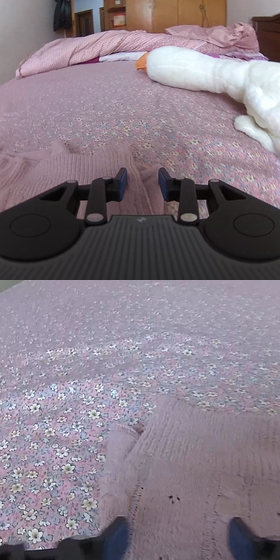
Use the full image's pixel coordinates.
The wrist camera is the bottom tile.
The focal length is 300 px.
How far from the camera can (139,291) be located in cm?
60.8

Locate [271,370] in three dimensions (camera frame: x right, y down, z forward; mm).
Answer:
(163, -66, 351)

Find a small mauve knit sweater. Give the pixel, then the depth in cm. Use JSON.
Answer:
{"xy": [258, 475], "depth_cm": 22.8}

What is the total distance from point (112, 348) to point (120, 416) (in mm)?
148

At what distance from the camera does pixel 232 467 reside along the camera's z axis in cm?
23.6

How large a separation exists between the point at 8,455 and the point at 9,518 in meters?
0.07

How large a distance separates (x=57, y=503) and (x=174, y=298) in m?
0.47

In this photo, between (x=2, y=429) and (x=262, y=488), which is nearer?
(x=262, y=488)

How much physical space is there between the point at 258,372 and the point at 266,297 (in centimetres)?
33.2

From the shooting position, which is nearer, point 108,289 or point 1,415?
point 1,415

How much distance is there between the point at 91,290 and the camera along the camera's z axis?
2.138ft

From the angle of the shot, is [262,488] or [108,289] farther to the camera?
[108,289]

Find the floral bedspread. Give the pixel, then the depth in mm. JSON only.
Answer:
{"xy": [16, 402], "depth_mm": 332}

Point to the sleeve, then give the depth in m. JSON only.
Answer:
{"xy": [117, 459], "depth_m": 0.253}

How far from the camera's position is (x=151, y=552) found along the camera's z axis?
0.18m

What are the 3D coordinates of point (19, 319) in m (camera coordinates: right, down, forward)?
(-0.250, -0.209, 0.561)

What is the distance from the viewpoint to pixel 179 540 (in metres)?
0.19

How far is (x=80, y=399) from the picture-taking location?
0.33 metres

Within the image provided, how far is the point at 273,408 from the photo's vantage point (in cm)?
29.5

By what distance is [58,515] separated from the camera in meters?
0.22
